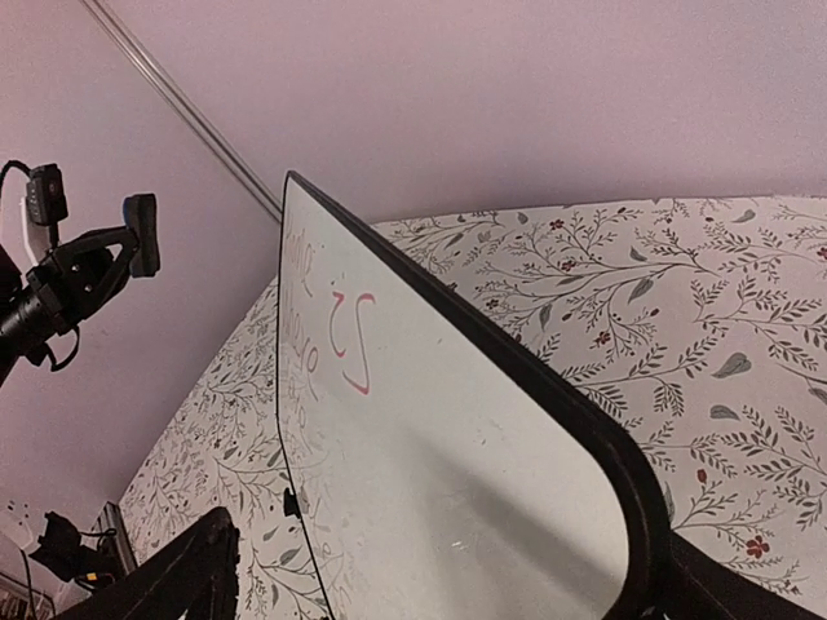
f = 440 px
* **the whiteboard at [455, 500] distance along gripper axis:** 1.3 centimeters.
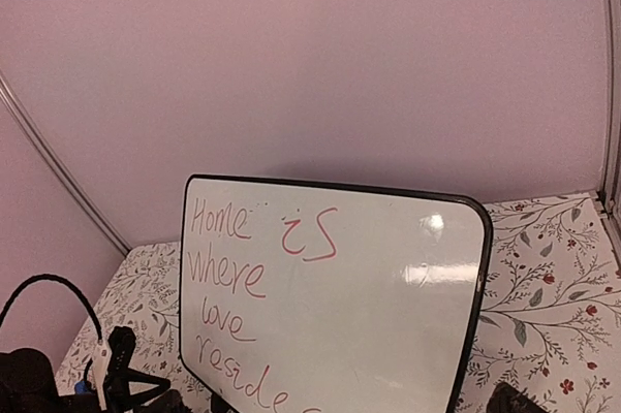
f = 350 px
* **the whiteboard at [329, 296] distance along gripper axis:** 19.0 centimeters.
